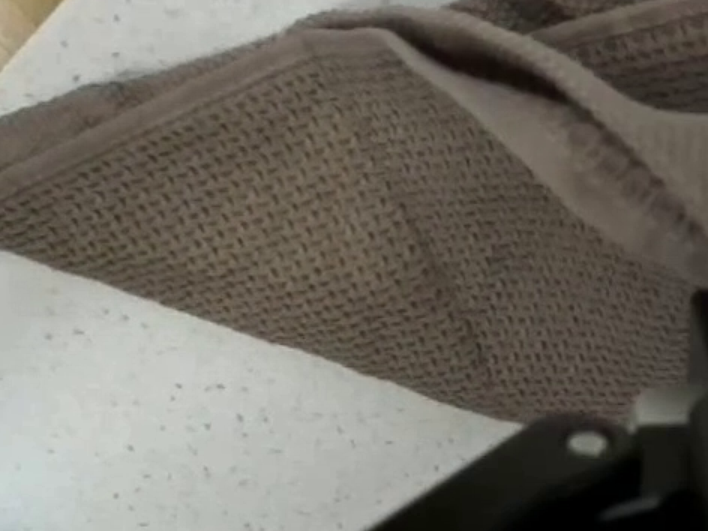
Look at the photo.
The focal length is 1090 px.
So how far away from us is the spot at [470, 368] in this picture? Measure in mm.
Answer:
That's 350 millimetres.
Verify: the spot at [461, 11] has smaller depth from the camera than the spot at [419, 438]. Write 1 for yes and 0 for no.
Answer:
1
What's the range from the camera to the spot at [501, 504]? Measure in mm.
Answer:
That's 108 millimetres.
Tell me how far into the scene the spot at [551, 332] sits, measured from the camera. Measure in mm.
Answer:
Roughly 333 millimetres.
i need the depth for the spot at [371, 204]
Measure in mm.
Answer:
The camera is 328 millimetres from the spot at [371, 204].
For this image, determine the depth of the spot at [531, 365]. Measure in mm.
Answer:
Its depth is about 342 millimetres.
